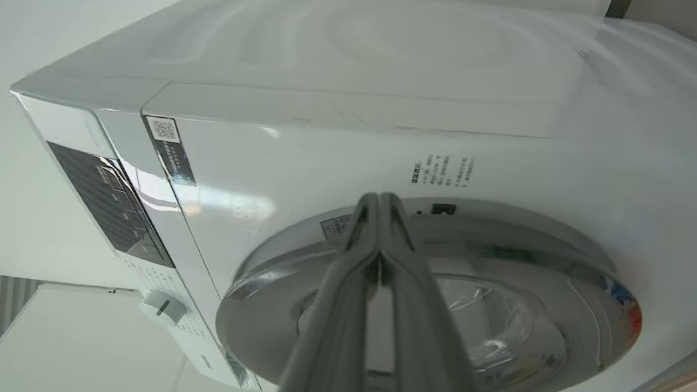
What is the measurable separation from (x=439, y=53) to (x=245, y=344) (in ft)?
1.31

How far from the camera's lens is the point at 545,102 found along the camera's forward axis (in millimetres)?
277

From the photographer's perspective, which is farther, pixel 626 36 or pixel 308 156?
pixel 626 36

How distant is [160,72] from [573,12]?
79.9cm

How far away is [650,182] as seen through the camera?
24.2cm

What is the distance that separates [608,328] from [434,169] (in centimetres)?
25.3

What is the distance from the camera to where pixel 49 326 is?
1411 millimetres

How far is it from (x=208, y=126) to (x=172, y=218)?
122mm

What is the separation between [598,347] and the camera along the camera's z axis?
13.44 inches

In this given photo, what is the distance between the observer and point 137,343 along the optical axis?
1355 mm

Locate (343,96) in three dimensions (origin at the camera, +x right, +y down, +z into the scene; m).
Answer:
(-0.005, -0.083, 0.272)

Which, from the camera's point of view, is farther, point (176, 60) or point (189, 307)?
point (189, 307)

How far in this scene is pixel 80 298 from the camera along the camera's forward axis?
152.8 centimetres

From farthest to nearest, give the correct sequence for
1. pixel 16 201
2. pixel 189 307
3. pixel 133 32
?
pixel 16 201 → pixel 189 307 → pixel 133 32

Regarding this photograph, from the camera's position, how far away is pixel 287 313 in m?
0.35

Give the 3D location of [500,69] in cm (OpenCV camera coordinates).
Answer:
(16.3, -13.7, 33.8)

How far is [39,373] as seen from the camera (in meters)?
1.24

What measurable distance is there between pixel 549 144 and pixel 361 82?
0.16 m

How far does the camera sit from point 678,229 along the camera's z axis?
27.6cm

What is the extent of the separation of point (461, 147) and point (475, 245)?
7.3 centimetres

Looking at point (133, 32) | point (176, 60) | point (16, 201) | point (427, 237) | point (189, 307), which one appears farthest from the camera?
point (16, 201)

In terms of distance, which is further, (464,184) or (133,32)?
(133,32)

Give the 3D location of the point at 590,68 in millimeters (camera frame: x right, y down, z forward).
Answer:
(286, -152, 359)
